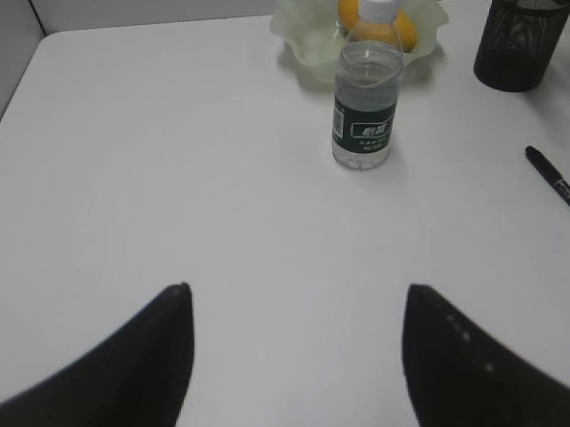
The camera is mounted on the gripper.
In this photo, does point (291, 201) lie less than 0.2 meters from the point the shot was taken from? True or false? false
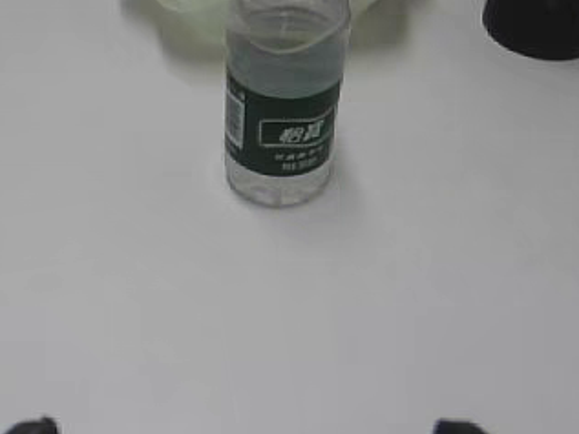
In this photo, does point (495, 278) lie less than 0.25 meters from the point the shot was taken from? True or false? false
